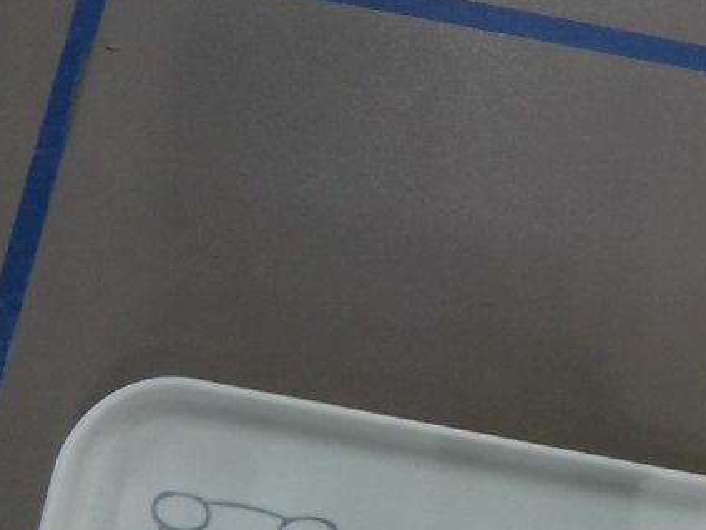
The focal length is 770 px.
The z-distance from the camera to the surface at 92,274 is 10.5 inches.
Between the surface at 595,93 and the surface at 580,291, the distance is 2.9 inches.
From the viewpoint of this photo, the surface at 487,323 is 10.4 inches away.
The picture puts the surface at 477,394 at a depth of 10.2 inches.
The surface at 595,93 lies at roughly 10.9 inches from the camera.
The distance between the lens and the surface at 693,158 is 10.8 inches.
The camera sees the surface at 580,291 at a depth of 10.4 inches.
